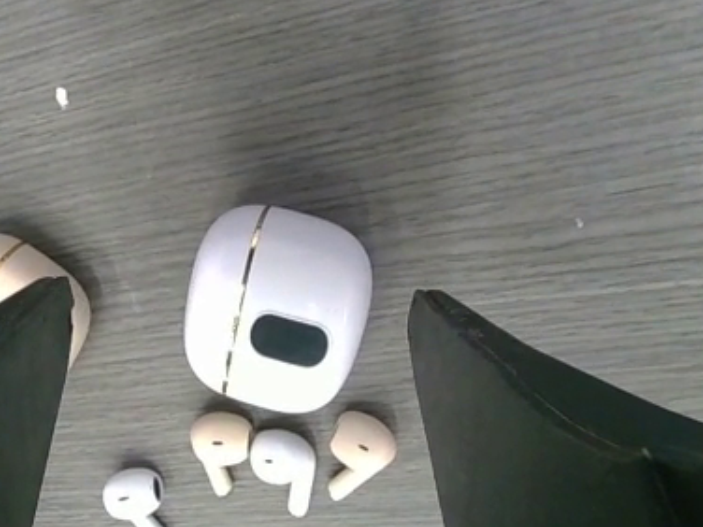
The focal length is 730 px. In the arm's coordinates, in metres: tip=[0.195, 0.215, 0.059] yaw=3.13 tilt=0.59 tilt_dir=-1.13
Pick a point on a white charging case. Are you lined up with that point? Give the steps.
White charging case: at (279, 294)
Going straight down, the gripper lands at: (268, 265)
Error right in the image ~ 0.003 m
Error up in the image ~ -0.007 m
Image right, in the arm's axes = (cos(yaw), sin(yaw)) = (cos(3.13), sin(3.13)) = (-1.000, 0.012)
Image up, in the arm's axes = (-sin(yaw), cos(yaw)) = (-0.012, -1.000)
Move = error right * image right + error up * image up = 0.003 * (-1.000, 0.012) + (-0.007) * (-0.012, -1.000) = (-0.003, 0.007) m
Goal = tip + move = (0.195, 0.215) + (-0.003, 0.007) = (0.192, 0.222) m
Distance to move = sqrt((-0.003)**2 + 0.007**2) = 0.008 m
Lined up (within 0.02 m)? 0.008 < 0.02, so yes
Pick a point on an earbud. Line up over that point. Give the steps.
Earbud: at (279, 456)
Going straight down, the gripper lands at: (268, 265)
Error right in the image ~ 0.001 m
Error up in the image ~ -0.064 m
Image right, in the arm's axes = (cos(yaw), sin(yaw)) = (cos(3.13), sin(3.13)) = (-1.000, 0.012)
Image up, in the arm's axes = (-sin(yaw), cos(yaw)) = (-0.012, -1.000)
Move = error right * image right + error up * image up = 0.001 * (-1.000, 0.012) + (-0.064) * (-0.012, -1.000) = (0.000, 0.064) m
Goal = tip + move = (0.195, 0.215) + (0.000, 0.064) = (0.195, 0.279) m
Distance to move = sqrt(0.000**2 + 0.064**2) = 0.064 m
Lined up before the move (within 0.02 m)? 0.064 >= 0.02, so no
